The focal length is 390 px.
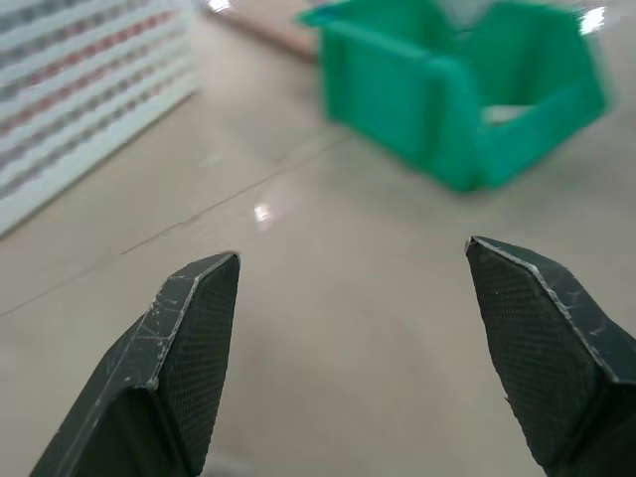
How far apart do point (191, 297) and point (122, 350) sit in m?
0.014

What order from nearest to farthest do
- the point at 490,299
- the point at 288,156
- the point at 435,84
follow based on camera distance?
the point at 490,299 < the point at 435,84 < the point at 288,156

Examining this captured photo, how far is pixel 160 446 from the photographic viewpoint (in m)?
0.062

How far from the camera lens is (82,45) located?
25.3cm

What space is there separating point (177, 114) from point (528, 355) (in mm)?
338

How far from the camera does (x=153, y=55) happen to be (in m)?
0.302

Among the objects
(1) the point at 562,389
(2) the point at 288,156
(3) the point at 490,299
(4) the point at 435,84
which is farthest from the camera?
(2) the point at 288,156

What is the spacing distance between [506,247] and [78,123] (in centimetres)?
28.5

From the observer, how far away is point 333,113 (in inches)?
11.25

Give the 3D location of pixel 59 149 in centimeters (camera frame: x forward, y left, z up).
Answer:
(25.7, 17.3, 6.0)

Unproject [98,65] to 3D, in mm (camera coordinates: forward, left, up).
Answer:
(267, 152, 121)

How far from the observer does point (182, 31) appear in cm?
32.1

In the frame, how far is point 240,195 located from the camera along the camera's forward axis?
0.816 feet

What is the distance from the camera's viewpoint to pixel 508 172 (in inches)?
8.34

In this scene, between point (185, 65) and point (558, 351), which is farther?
point (185, 65)

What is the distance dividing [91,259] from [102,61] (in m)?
0.146

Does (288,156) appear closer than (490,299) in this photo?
No

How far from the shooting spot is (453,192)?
230 mm

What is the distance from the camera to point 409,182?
0.240 metres

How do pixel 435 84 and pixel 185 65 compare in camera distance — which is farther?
pixel 185 65

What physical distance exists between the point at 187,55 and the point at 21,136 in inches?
5.98

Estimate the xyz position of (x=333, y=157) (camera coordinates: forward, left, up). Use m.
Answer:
(0.266, -0.010, 0.056)

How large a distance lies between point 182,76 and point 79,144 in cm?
11.0
